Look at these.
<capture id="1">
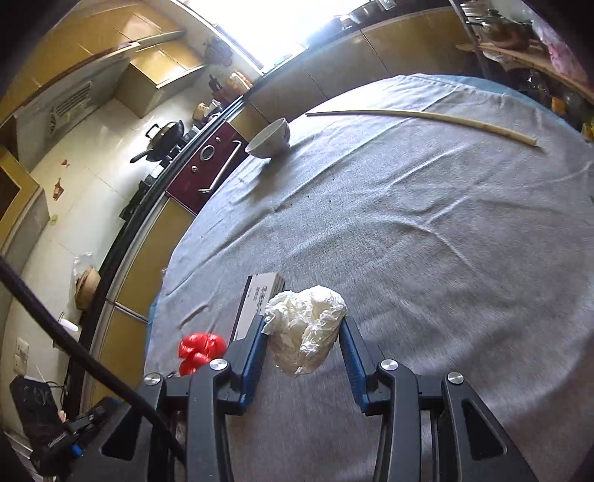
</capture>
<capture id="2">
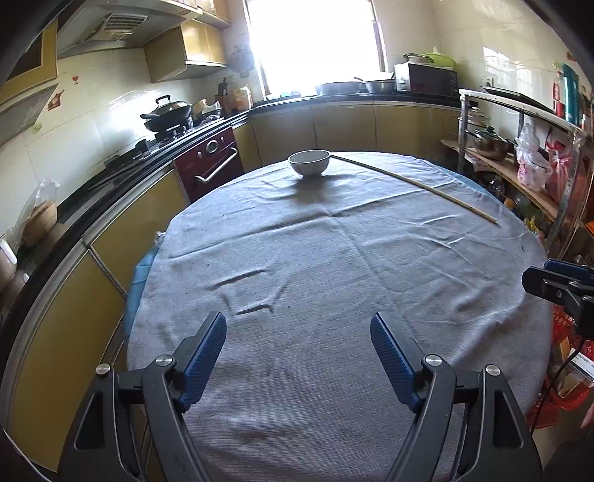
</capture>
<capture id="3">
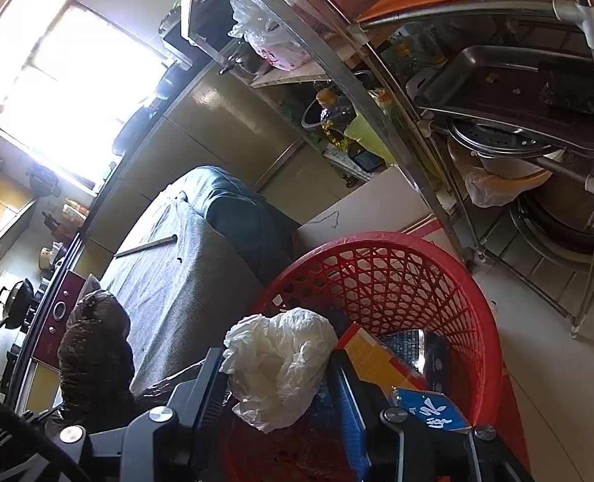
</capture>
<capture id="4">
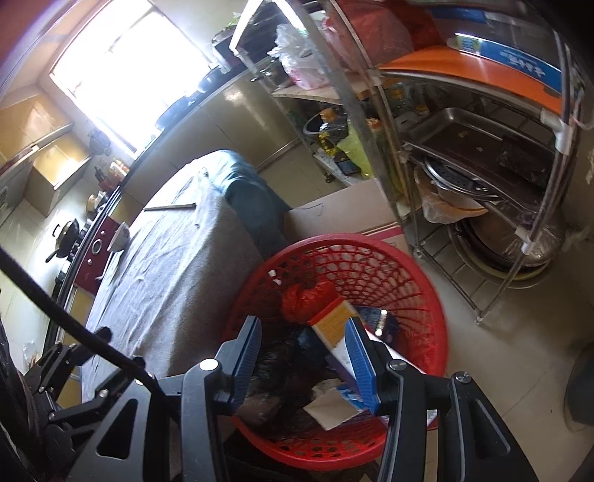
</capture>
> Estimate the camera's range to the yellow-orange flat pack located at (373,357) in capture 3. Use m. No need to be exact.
0.22
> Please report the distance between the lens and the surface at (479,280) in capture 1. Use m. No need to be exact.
0.12
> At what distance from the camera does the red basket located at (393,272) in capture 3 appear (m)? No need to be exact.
0.26
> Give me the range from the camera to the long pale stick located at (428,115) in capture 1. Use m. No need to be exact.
0.23
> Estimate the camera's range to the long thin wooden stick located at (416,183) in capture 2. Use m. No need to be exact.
0.49
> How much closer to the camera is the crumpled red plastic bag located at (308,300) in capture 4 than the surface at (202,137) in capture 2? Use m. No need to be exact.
0.56
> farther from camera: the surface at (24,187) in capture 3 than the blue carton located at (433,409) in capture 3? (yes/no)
yes
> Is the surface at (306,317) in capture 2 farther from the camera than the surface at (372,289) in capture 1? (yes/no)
yes
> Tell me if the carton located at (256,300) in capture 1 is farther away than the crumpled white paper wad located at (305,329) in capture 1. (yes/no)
yes
